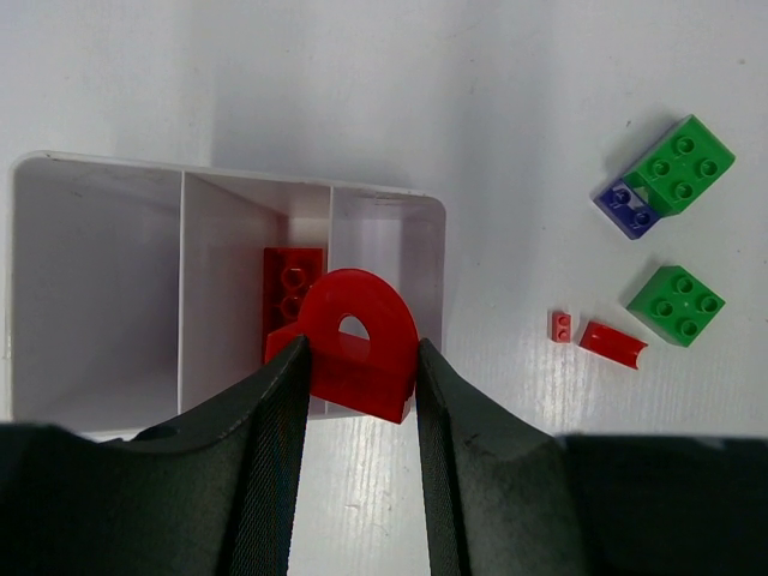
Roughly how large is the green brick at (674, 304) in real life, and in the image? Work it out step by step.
True size ≈ 3.3 cm
Endpoints: (654, 330), (696, 279)
Apparent size = √((696 - 654)² + (330 - 279)²) = 66 px
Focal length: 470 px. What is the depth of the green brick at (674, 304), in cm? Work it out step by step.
Depth = focal length · true size / apparent size = 470 · 3.3 / 66 = 23.5 cm
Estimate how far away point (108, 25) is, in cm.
28.4
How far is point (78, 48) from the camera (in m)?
0.29
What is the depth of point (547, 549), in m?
0.04
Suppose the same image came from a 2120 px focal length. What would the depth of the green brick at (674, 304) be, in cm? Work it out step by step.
Depth = focal length · true size / apparent size = 2120 · 3.3 / 66 = 106.0 cm
